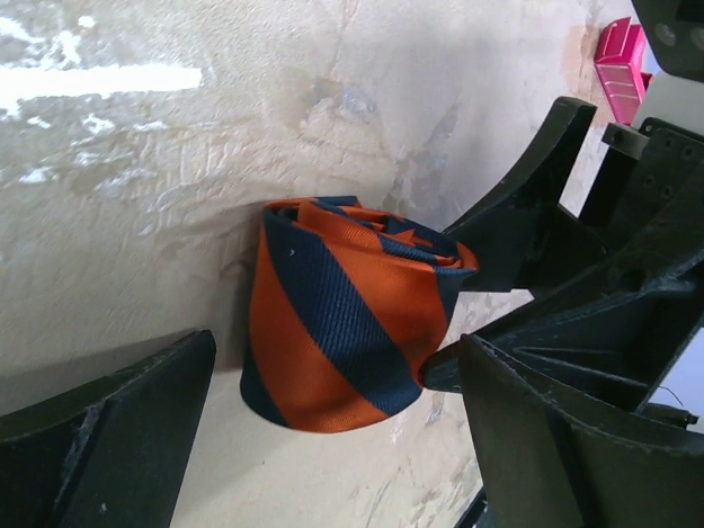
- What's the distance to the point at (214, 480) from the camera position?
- 6.6 in
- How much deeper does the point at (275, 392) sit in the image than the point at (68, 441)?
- 2.9 in
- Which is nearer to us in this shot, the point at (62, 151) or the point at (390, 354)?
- The point at (62, 151)
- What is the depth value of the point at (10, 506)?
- 2.4 in
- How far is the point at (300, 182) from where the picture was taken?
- 6.8 in
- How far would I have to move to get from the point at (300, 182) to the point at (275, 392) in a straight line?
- 3.1 in
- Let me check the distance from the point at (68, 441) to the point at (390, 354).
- 3.9 in
